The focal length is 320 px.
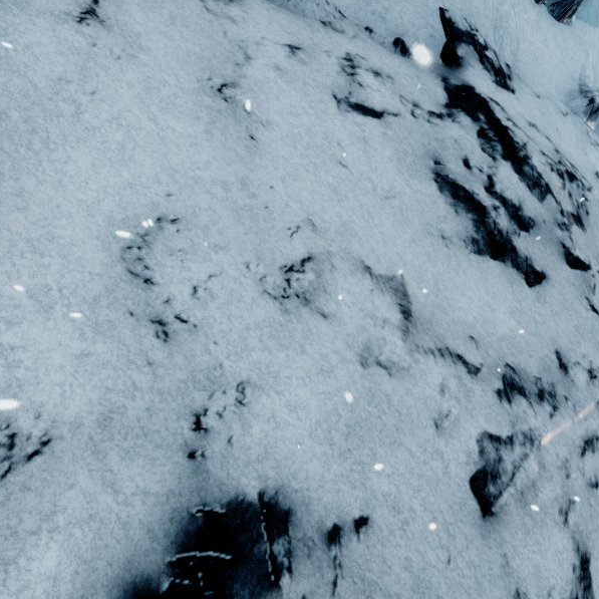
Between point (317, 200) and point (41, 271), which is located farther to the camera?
point (317, 200)

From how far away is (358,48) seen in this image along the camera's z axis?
20.8ft

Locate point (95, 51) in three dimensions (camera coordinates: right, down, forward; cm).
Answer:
(-243, -296, 385)

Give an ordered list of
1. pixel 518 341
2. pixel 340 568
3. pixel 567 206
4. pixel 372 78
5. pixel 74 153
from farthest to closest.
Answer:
pixel 567 206, pixel 372 78, pixel 518 341, pixel 74 153, pixel 340 568

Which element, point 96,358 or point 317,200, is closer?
point 96,358

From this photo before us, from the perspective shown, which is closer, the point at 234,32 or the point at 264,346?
the point at 264,346

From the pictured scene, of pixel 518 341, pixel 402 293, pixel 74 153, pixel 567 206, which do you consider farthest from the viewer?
pixel 567 206

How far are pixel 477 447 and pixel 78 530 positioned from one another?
12.5ft

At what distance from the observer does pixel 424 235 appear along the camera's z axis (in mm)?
5052

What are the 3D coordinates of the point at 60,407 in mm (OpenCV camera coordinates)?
(-1830, 831, 2446)

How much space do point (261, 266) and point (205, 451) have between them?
1876 millimetres

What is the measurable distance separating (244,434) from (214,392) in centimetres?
46

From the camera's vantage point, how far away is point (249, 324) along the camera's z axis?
3.22 metres

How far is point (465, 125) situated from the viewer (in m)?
6.47

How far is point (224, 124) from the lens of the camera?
424cm

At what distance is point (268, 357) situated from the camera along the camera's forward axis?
125 inches

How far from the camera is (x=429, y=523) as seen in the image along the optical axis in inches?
121

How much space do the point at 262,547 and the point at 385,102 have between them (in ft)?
21.8

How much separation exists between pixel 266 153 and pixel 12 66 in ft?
8.97

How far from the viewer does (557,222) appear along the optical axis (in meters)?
6.44

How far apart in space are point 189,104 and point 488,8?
9.49m

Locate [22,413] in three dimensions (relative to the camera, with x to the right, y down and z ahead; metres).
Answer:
(-2.03, 0.84, 2.34)

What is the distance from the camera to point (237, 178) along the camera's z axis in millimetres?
3974
